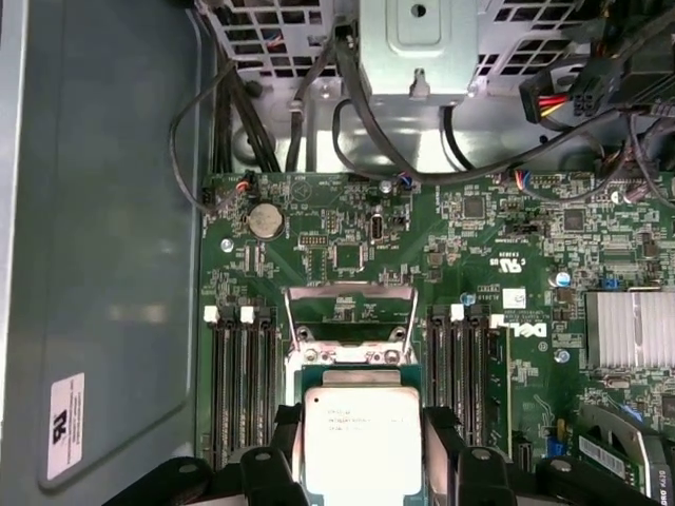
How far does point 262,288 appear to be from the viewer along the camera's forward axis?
247 millimetres

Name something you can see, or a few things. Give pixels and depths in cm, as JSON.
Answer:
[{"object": "finned heatsink", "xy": [631, 329], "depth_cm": 22.8}, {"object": "cpu cover", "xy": [348, 308], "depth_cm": 24.4}]

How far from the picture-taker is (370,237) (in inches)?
9.71

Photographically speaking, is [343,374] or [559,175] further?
[559,175]

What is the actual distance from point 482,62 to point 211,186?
17.6 centimetres

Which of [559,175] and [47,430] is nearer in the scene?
[47,430]

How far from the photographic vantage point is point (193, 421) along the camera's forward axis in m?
0.243

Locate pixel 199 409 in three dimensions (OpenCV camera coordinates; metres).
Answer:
(-0.080, 0.088, 0.241)

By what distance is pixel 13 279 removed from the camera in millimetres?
101

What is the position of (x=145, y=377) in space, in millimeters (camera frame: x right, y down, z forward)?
(-87, 54, 188)

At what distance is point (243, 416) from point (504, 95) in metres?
0.255

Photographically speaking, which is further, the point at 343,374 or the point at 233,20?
the point at 233,20

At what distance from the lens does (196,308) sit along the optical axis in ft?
0.802

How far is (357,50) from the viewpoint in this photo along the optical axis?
186 mm

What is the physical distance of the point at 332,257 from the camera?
247 millimetres

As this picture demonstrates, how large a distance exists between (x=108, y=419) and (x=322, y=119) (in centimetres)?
20.2

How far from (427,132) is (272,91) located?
0.342 ft

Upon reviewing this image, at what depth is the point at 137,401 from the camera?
0.182 meters
